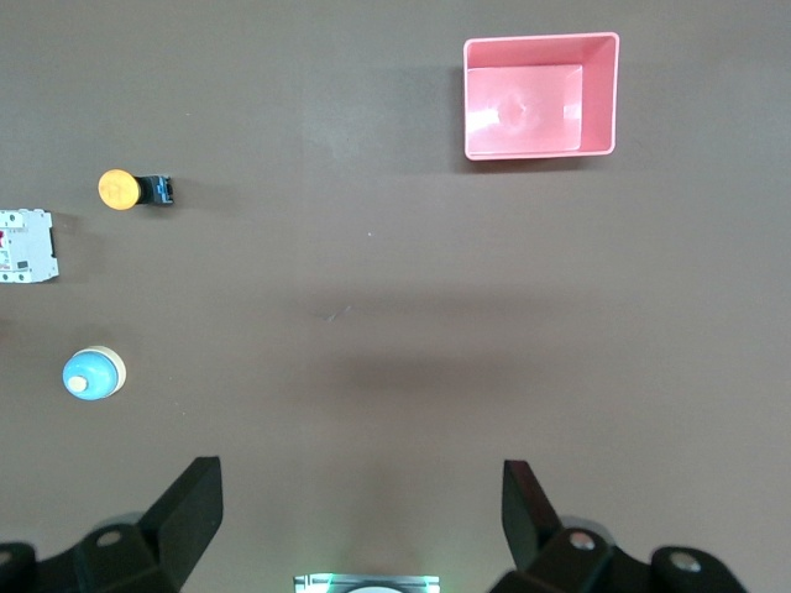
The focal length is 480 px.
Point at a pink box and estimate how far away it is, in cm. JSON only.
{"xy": [539, 93], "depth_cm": 51.3}
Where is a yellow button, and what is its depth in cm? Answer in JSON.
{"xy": [119, 188], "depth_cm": 46.3}
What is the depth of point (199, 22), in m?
0.504
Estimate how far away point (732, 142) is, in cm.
52.3
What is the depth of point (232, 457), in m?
0.606
